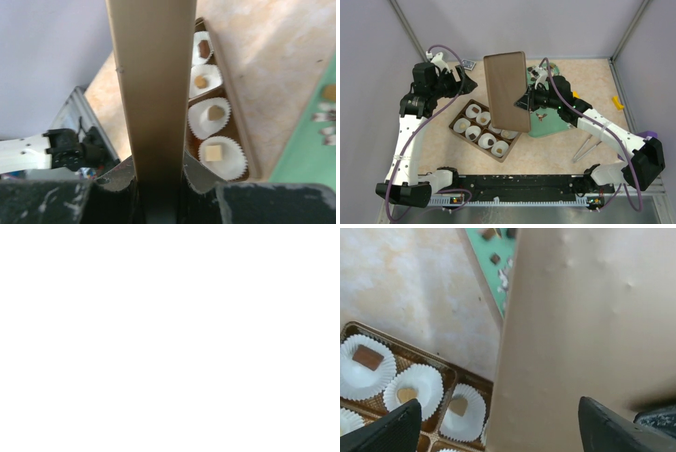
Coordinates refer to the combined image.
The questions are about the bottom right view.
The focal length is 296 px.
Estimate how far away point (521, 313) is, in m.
0.225
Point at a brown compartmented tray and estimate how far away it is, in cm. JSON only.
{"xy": [411, 351], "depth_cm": 40.3}
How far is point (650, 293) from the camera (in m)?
0.214
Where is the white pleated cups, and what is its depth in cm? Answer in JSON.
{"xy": [362, 369], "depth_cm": 39.3}
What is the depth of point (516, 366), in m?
0.253
